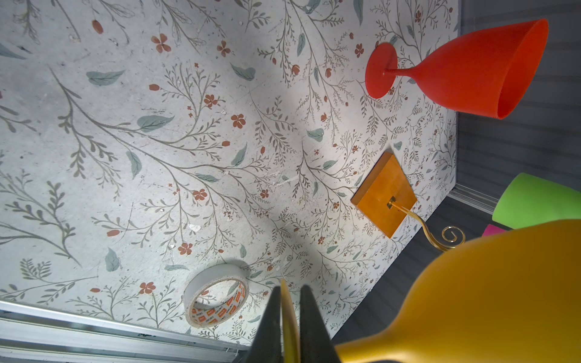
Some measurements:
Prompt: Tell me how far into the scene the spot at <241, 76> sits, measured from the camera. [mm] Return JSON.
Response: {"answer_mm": 225}

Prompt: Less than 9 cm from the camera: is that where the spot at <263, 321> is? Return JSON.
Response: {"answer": true}

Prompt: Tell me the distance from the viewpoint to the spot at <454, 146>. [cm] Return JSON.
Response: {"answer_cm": 58.1}

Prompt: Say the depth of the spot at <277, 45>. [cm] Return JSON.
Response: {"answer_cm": 23.2}

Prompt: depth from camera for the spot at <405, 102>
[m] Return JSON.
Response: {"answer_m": 0.392}

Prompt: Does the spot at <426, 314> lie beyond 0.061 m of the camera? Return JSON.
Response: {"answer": true}

